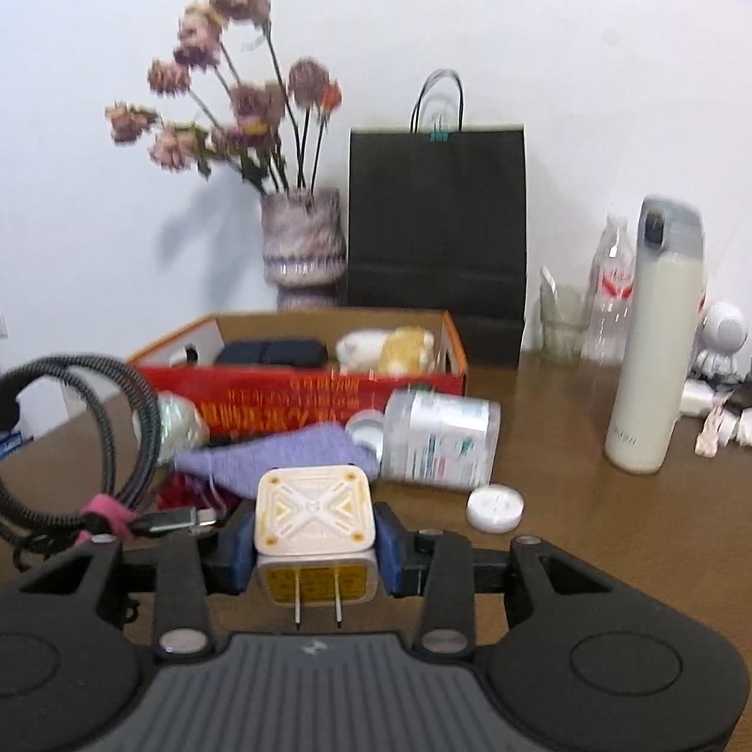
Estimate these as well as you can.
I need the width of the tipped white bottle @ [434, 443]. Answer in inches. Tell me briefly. The width across the tipped white bottle @ [434, 443] works out to 3.3 inches.
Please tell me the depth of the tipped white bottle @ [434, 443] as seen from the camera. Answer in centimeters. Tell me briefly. Looking through the camera, the tipped white bottle @ [434, 443] is about 30.7 centimeters away.
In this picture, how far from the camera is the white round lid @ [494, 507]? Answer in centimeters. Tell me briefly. The white round lid @ [494, 507] lies at roughly 28.5 centimeters from the camera.
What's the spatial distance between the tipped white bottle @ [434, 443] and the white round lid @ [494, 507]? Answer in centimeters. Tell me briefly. Between the tipped white bottle @ [434, 443] and the white round lid @ [494, 507], the distance is 6.2 centimeters.
